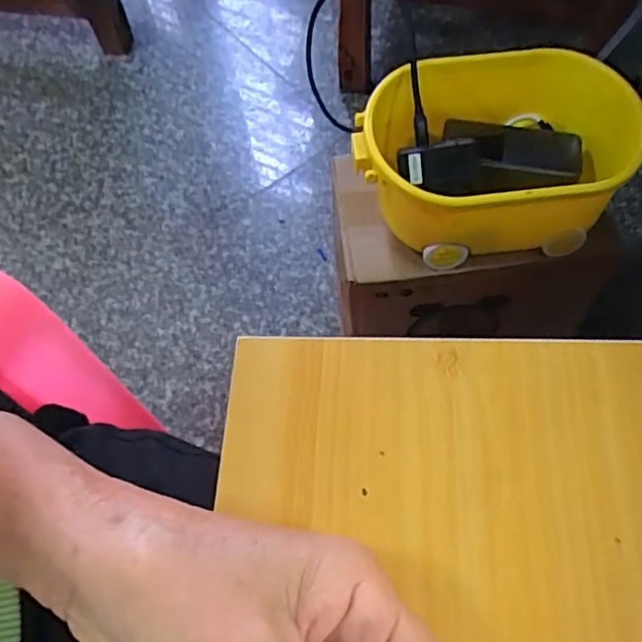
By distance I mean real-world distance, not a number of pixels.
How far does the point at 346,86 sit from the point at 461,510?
39.56 inches

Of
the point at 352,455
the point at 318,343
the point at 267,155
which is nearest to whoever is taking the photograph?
the point at 352,455

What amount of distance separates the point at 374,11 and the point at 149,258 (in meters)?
0.593

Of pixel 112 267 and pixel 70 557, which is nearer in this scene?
pixel 70 557

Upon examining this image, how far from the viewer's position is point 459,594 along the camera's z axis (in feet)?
0.677

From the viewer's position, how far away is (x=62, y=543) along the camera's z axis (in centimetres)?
17.1

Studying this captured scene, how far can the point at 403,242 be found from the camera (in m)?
0.563

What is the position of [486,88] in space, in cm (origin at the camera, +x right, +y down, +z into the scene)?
(15.3, -21.2, 56.8)

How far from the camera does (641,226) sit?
906 mm

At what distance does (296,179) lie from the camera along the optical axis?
102.0 centimetres

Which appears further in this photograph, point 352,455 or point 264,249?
point 264,249

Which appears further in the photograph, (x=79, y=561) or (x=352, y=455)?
(x=352, y=455)

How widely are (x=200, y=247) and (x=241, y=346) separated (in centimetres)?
71.4

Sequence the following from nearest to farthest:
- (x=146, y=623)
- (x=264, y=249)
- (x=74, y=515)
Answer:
(x=146, y=623) < (x=74, y=515) < (x=264, y=249)

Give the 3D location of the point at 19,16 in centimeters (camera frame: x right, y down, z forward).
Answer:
(-52.7, -53.3, 118.4)

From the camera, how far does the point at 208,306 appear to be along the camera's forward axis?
912 millimetres

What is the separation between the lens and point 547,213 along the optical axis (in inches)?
19.75

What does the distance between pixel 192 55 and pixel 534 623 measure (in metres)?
1.167

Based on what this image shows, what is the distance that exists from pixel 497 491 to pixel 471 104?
45.4 cm

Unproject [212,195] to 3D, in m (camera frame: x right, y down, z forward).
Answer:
(-0.170, -0.197, 1.014)

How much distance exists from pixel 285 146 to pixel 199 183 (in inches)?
6.86

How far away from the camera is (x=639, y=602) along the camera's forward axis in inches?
7.82

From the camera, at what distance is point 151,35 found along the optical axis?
119.1 cm
